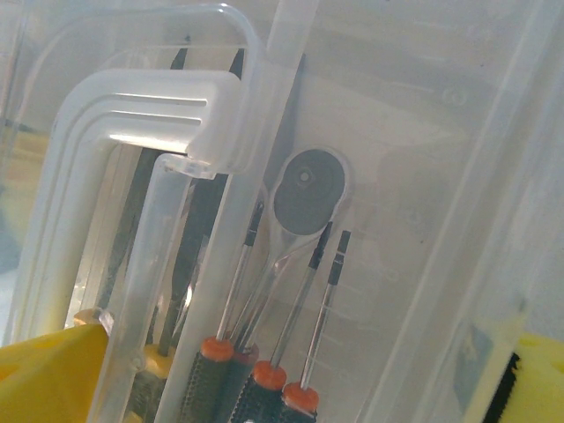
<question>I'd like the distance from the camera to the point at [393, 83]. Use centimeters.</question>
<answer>17.1</answer>
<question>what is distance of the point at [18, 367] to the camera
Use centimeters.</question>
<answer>6.9</answer>
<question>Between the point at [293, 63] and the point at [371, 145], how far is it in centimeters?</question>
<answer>6.5</answer>
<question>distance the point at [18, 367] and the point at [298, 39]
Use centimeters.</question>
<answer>18.8</answer>
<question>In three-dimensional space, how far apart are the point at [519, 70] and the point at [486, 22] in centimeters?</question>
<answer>2.9</answer>
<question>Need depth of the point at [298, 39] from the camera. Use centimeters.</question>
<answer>19.2</answer>
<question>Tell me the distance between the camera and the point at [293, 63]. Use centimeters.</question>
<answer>19.1</answer>
